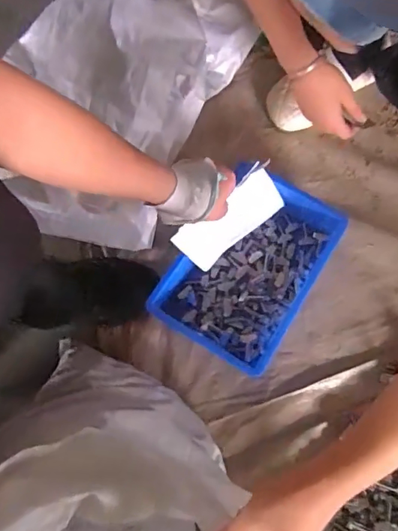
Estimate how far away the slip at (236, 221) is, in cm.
63.6
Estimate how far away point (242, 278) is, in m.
0.620
